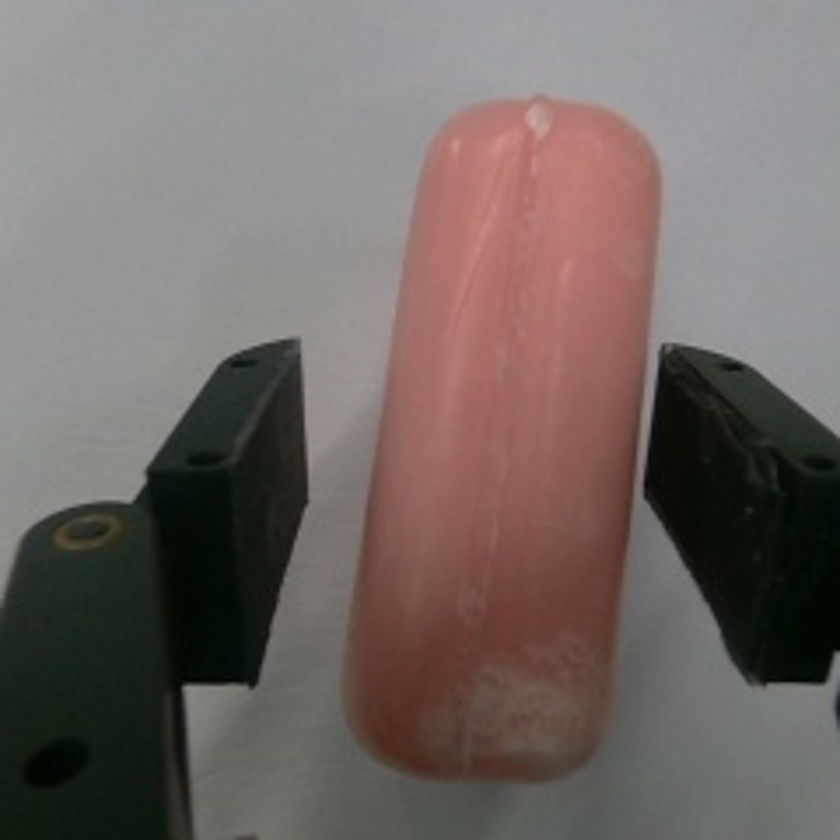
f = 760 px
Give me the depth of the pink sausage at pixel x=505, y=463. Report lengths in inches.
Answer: I'd estimate 3.2 in.
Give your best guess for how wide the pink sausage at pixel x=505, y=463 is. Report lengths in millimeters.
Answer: About 28 mm across.
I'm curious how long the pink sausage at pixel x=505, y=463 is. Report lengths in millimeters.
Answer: It's 76 mm long.
